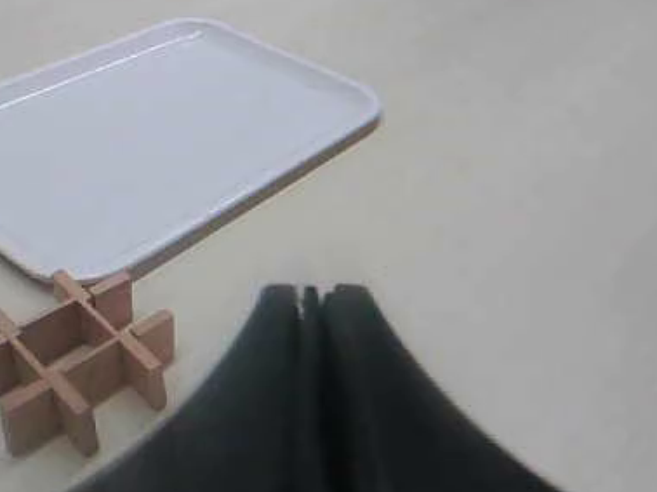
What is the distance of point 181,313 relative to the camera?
0.39 meters

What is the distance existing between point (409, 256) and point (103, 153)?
191 millimetres

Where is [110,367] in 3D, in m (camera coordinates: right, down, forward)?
(-0.087, 0.048, 0.348)

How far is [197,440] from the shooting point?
78 mm

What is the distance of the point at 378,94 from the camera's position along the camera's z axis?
55.0 cm

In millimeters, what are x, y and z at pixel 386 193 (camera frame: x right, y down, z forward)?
(32, -28, 463)

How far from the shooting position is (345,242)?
43.2cm

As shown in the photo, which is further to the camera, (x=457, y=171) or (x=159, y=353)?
(x=457, y=171)

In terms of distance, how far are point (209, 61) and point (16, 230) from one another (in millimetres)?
196

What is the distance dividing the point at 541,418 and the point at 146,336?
16.2 centimetres

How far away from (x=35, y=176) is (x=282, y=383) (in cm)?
41.4

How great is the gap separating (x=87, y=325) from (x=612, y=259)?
0.25 m

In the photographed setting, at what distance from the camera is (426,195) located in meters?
0.46

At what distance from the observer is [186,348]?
378mm

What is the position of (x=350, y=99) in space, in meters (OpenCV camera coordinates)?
(0.014, -0.092, 0.530)

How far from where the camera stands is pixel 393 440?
80 mm

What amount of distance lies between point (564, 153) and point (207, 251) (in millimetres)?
215

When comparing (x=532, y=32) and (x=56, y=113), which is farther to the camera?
(x=532, y=32)

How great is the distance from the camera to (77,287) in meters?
0.36

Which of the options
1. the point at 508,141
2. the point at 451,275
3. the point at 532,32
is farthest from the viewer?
the point at 532,32

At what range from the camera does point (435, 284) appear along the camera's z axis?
40.7cm

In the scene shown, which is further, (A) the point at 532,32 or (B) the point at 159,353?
(A) the point at 532,32

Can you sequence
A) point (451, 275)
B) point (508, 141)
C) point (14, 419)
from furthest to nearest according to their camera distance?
point (508, 141), point (451, 275), point (14, 419)
